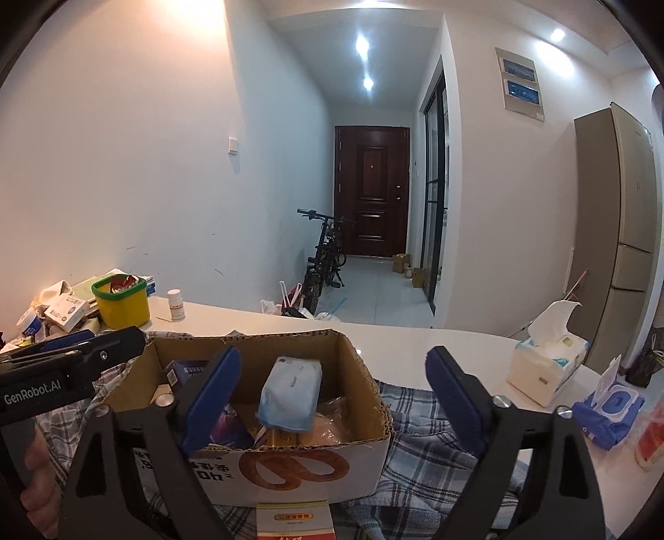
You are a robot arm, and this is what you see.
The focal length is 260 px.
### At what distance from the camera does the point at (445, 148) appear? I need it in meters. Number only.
2.00

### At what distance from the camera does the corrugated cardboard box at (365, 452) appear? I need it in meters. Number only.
0.12

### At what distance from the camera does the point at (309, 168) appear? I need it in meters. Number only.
2.62

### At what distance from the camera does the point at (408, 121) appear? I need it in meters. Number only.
3.36

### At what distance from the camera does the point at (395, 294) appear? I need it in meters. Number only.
2.68

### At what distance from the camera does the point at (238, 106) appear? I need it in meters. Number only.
1.15

